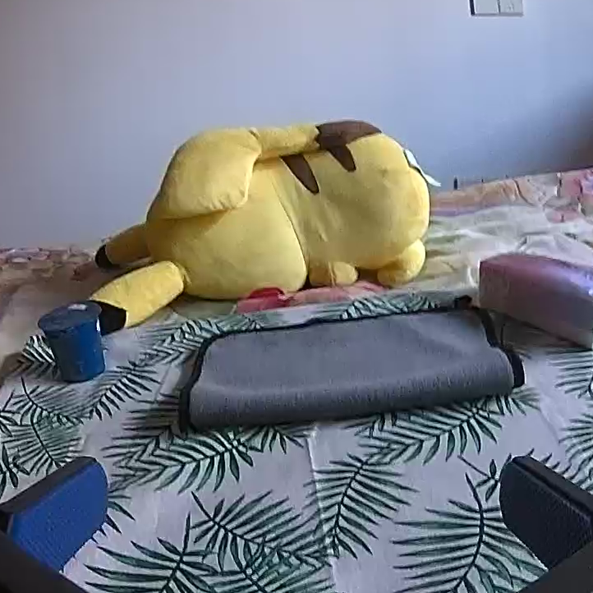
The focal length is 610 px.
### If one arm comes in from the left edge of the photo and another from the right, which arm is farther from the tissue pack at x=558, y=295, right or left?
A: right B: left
B

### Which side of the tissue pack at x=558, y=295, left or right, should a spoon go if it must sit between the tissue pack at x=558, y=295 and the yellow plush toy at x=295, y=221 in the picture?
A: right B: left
B

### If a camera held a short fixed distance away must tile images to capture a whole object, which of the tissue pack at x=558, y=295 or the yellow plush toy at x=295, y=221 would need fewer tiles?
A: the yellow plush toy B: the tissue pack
B

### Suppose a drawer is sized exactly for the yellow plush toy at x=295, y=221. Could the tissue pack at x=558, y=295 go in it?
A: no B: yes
B

